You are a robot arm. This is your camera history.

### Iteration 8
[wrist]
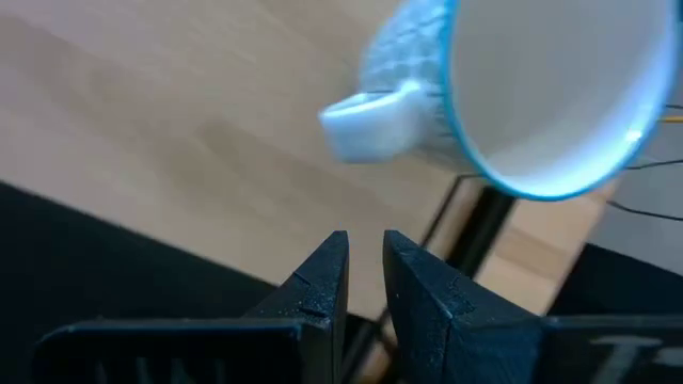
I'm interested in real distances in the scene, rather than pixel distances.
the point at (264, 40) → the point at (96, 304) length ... 7 in
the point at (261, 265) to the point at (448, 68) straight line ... 6 in

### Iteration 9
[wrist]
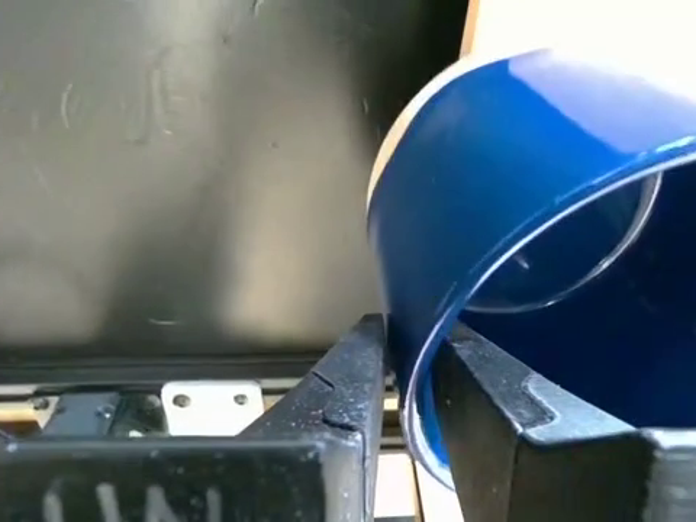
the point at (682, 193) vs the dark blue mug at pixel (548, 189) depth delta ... 2 in

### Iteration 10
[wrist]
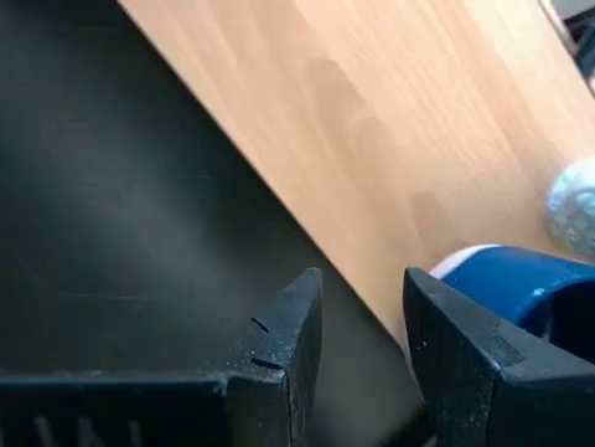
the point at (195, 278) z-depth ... 11 in
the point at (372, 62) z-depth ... 9 in
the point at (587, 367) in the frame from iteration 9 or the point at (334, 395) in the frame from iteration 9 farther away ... the point at (587, 367) in the frame from iteration 9
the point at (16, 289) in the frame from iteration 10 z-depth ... 10 in
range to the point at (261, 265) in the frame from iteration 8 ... 8 in
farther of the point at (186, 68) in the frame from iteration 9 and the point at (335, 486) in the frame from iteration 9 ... the point at (186, 68) in the frame from iteration 9
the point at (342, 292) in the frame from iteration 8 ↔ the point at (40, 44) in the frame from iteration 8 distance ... 7 in
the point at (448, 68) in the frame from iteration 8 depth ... 4 in
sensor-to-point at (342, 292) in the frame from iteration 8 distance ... 3 in
